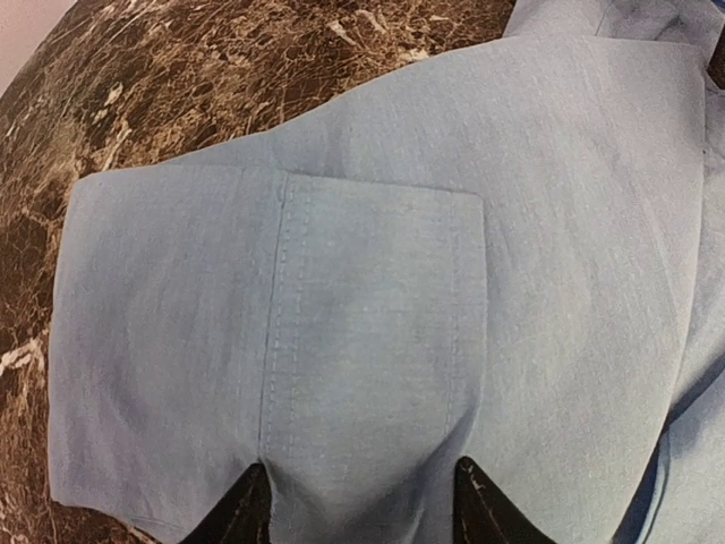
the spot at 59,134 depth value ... 17.3 cm.
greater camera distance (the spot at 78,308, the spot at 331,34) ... The spot at 331,34.
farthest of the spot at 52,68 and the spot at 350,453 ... The spot at 52,68.
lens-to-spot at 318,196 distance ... 11.4 cm.
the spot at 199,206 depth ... 11.9 cm.
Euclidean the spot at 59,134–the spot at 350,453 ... 22.9 cm.
